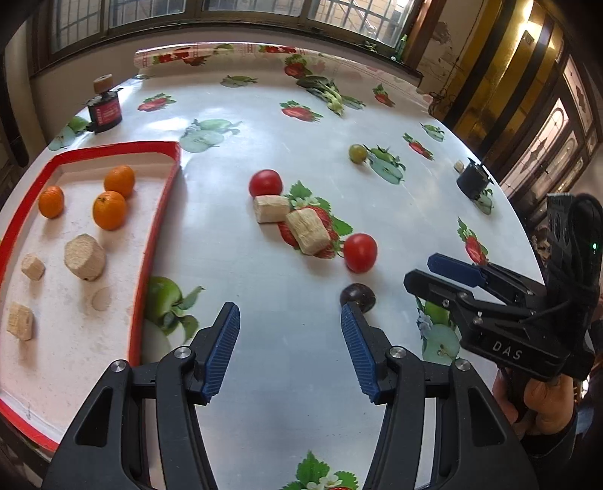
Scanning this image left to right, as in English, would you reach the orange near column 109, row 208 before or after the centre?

Before.

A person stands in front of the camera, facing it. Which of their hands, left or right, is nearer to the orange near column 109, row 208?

Right.

